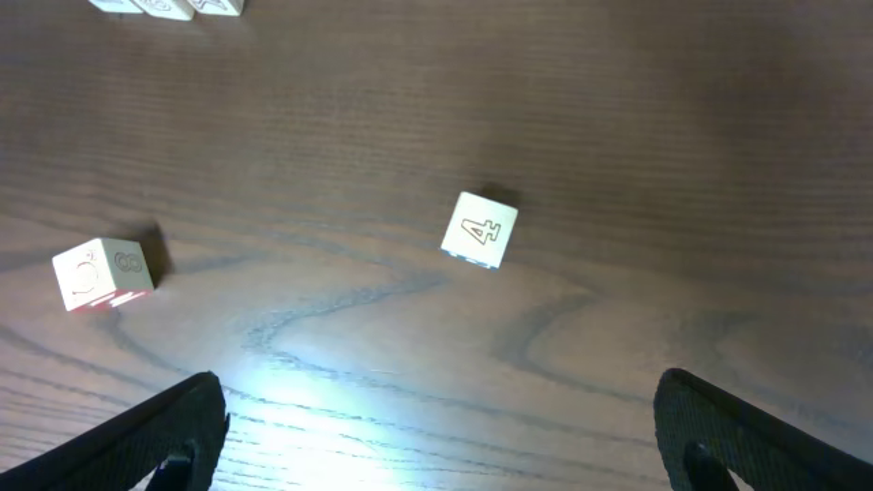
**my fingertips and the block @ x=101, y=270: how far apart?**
roughly 8.7 inches

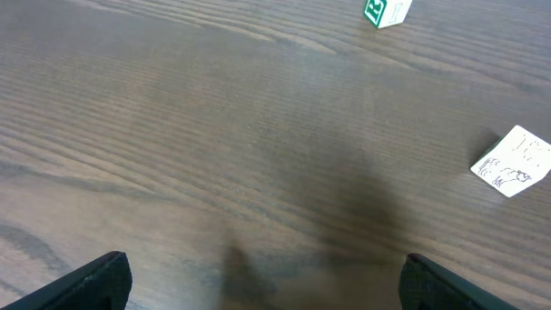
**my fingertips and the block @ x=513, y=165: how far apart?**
roughly 7.5 inches

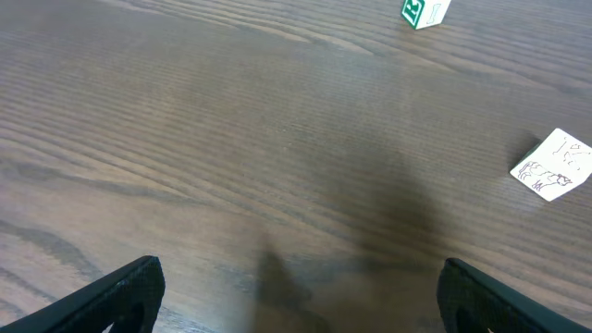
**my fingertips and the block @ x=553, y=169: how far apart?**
roughly 7.5 inches

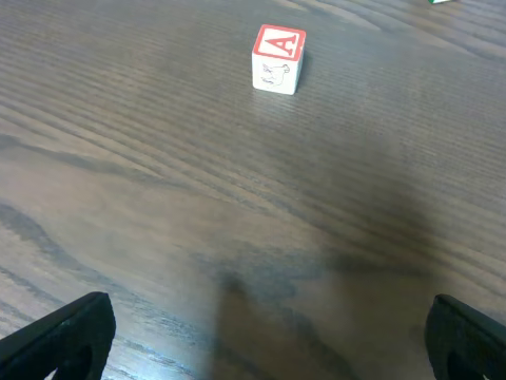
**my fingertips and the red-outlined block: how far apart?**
roughly 7.1 inches

